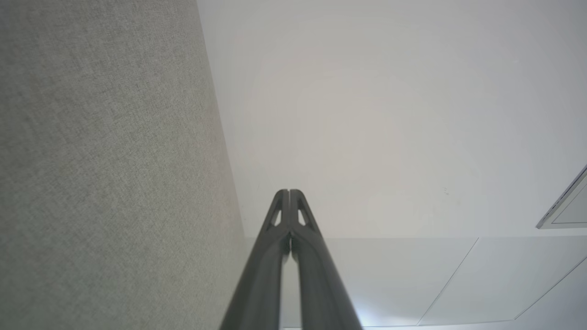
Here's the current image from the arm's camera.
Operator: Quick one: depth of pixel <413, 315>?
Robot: about 95.4 cm
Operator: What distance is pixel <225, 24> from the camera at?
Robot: about 47.0 cm
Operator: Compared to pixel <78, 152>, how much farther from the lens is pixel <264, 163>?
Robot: about 50.7 cm
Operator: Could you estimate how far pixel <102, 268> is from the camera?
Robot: about 14.9 cm
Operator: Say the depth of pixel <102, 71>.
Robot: about 14.8 cm
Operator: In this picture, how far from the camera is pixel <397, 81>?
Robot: about 48.5 cm
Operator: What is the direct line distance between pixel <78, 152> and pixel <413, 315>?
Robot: about 125.9 cm
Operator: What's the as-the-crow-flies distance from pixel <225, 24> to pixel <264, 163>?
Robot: about 34.8 cm
